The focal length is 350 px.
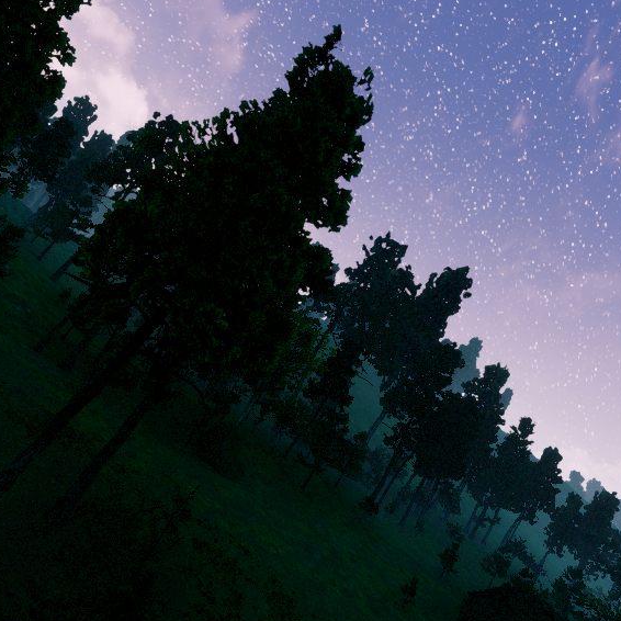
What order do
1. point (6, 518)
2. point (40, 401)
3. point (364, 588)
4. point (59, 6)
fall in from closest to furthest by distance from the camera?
point (59, 6), point (6, 518), point (40, 401), point (364, 588)

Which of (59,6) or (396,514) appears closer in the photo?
(59,6)

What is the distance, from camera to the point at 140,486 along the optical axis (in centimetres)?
3153

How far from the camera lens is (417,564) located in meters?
61.0

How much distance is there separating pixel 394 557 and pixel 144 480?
44866 mm

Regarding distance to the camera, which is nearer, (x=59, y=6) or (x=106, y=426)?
(x=59, y=6)

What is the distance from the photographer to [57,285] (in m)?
69.3

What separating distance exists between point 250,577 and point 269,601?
232 cm

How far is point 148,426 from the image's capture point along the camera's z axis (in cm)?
4576

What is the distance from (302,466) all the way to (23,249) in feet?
229

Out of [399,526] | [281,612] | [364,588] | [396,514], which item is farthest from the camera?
[396,514]

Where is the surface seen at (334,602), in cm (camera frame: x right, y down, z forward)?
(225, 2856, 3554)

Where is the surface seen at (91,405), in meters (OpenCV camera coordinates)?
(-25.09, 10.77, 39.93)

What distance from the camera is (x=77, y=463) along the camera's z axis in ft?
93.4

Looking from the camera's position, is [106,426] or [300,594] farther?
[106,426]

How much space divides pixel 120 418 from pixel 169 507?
16.3m

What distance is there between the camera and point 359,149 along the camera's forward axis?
86.1ft

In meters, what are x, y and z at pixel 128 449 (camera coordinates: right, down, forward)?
(-19.28, 14.62, 37.25)

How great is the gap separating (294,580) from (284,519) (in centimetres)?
1297

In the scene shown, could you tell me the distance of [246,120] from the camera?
1432 centimetres

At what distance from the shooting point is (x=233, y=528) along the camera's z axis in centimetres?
3530

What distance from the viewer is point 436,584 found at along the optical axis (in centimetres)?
5720

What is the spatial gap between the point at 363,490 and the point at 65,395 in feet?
205
